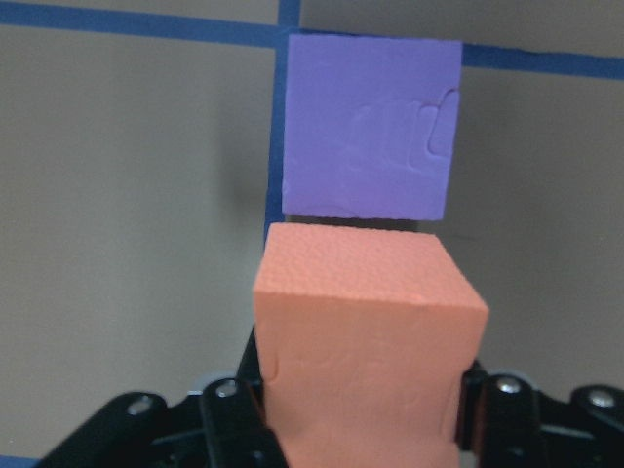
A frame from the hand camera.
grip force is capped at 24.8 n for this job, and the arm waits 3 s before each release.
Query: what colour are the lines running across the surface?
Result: the lines are blue.
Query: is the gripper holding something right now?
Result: yes, it has a block between its fingers.
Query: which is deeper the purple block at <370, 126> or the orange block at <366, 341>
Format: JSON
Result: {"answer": "purple block"}
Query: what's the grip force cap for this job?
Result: 24.8 n
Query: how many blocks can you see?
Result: there are two blocks.
